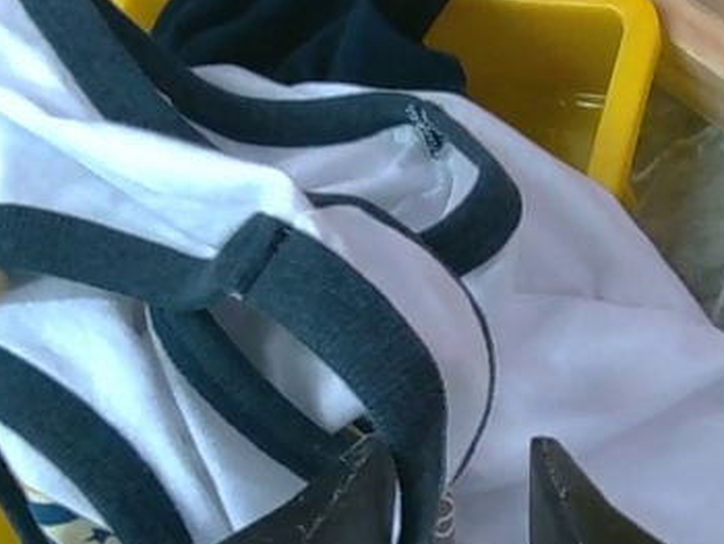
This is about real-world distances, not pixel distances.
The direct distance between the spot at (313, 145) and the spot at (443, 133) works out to 39 mm.
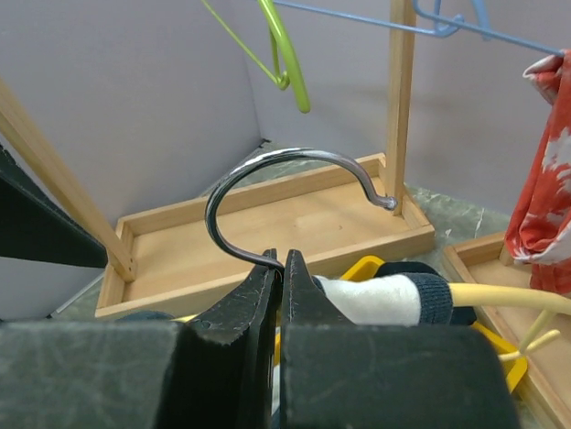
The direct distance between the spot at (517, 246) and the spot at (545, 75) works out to 169 mm.
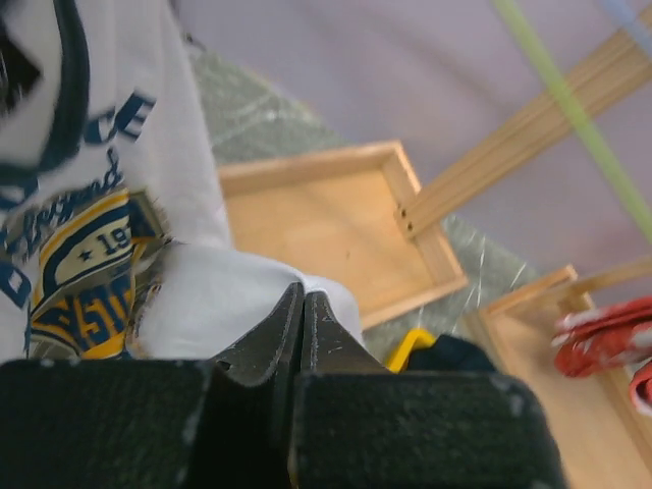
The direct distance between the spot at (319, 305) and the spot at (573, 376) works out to 533 mm.
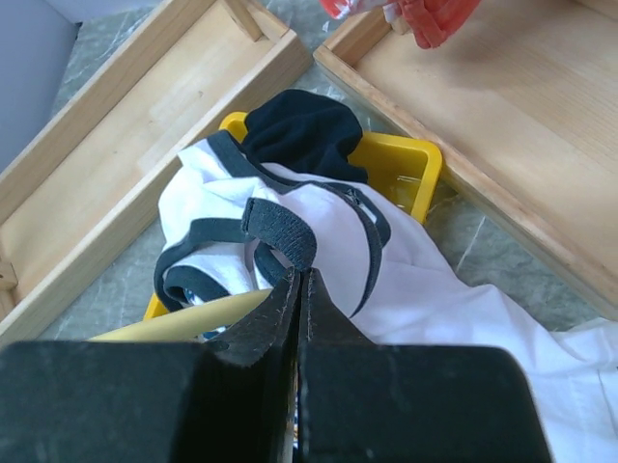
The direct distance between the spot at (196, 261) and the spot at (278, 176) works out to 84 mm.
